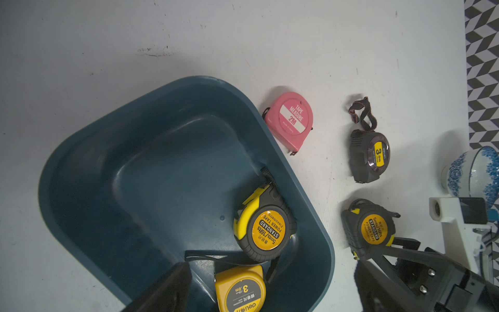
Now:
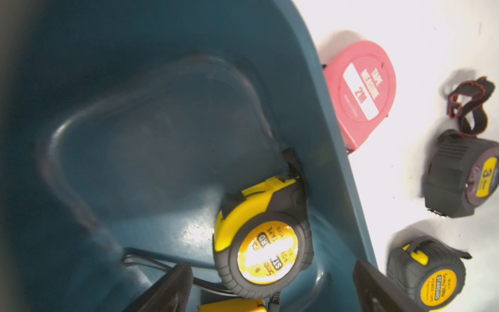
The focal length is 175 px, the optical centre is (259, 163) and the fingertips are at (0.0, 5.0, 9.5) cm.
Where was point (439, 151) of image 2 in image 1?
[351, 144]
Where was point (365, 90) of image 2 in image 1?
[294, 117]
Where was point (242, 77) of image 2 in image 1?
[222, 122]
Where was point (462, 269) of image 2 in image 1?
[386, 213]
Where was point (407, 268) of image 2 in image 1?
[348, 219]
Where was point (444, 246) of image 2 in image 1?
[372, 202]
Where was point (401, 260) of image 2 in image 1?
[345, 215]
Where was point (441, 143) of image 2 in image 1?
[352, 139]
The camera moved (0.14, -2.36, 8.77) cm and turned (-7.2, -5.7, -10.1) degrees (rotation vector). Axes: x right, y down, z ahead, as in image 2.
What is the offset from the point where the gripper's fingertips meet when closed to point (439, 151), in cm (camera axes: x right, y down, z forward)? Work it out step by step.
Match in image 1: (351, 144)
Lens distortion: small
Without the rotation = (351, 144) rotated by (7.2, 5.7, 10.1) degrees = (380, 139)
Parallax in x = 380 - 439 = -59 px
Pixels from centre = 380 - 259 = 121 px
Depth = (focal length * move right - pixels from centre * move ahead) / parallax = (175 * 0.14 - 121 * 8.77) / (-59) = (24.5 - 1061.17) / (-59) = -1036.67 / (-59) = 17.6 cm
Right of the camera = (x - centre x) * depth / focal length = (439 - 259) * 17.6 / 175 = 18.1 cm
Down from the camera = (y - centre y) * depth / focal length = (151 - 163) * 17.6 / 175 = -1.2 cm
Offset = (right, down, depth) - fingertips = (18.1, -1.2, 17.6) - (0.0, 5.0, 9.5) = (18.1, -6.2, 8.1) cm
Between the fingers? no
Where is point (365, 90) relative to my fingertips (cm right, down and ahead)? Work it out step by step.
Match in image 1: (294, 117)
Lens distortion: small
Without the rotation = (294, 117) rotated by (7.2, 5.7, 10.1) degrees = (324, 100)
Parallax in x = 324 - 365 = -41 px
Pixels from centre = 324 - 259 = 65 px
Depth = (focal length * move right - pixels from centre * move ahead) / parallax = (175 * 0.14 - 65 * 8.77) / (-41) = (24.5 - 570.05) / (-41) = -545.55 / (-41) = 13.3 cm
Right of the camera ≈ 8.0 cm
Down from the camera ≈ -5.3 cm
Offset = (right, down, depth) - fingertips = (8.0, -5.3, 13.3) - (0.0, 5.0, 9.5) = (8.0, -10.3, 3.8) cm
Between the fingers? no
